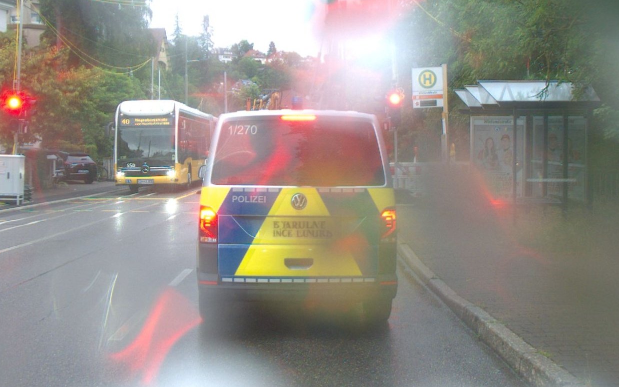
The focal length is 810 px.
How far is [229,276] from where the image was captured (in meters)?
6.98

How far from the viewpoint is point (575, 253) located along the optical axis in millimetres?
12007

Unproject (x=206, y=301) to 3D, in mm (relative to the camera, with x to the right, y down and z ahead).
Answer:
(-895, 889, 7000)

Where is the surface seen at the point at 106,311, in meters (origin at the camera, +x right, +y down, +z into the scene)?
(-2.02, 1.12, 8.00)

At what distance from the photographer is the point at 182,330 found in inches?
273

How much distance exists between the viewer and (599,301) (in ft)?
26.8

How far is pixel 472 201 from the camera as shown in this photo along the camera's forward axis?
63.1 ft

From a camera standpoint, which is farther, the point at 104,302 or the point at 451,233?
the point at 451,233

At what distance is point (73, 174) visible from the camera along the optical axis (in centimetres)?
3578

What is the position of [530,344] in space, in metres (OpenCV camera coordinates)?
(1.70, 1.11, 6.32)

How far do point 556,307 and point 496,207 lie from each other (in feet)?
45.3

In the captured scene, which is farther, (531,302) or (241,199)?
(531,302)

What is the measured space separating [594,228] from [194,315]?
7.67m

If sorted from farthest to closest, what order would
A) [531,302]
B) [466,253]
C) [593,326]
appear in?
[466,253] > [531,302] > [593,326]

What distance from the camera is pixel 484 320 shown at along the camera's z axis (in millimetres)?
7443

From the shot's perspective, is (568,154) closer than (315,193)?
No

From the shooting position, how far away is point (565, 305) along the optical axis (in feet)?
26.0

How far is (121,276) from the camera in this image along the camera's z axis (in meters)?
10.4

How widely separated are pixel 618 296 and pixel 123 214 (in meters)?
13.7

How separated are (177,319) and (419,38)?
30.5 metres

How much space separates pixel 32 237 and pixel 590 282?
9645 mm

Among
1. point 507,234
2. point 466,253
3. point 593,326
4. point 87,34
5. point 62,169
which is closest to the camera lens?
point 593,326

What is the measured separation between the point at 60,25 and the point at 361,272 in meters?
41.7
